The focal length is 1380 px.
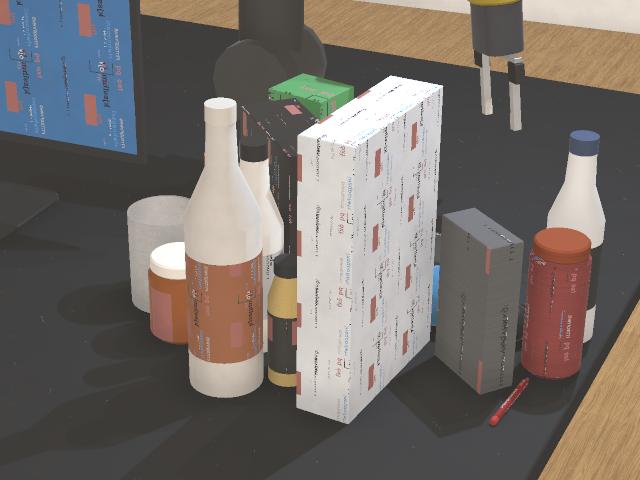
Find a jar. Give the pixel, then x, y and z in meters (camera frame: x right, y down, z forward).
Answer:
(556, 303), at (0.236, 0.064, 1.375)

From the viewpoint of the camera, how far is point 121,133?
1621mm

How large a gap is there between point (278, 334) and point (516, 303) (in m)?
0.239

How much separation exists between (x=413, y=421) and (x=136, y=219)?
41.0 cm

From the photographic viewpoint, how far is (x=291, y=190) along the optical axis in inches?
55.66

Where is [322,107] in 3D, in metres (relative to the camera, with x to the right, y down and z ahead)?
(0.003, -0.149, 1.551)

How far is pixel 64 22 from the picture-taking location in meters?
1.587

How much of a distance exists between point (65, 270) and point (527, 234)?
57.2 cm

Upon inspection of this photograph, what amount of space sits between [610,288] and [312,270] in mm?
465

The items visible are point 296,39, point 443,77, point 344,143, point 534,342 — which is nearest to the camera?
point 344,143

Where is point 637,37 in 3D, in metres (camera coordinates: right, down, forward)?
(1.063, -0.678, 4.604)

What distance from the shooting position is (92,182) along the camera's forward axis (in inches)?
73.13

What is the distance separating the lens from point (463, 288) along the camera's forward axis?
138.1 centimetres

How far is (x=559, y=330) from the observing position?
4.554ft

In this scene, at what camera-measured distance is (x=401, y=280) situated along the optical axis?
1.379 m

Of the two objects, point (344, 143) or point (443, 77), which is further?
point (443, 77)

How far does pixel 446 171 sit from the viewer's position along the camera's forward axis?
190.3 cm

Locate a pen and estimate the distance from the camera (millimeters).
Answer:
(509, 401), 1371 millimeters

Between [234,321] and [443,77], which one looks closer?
[234,321]
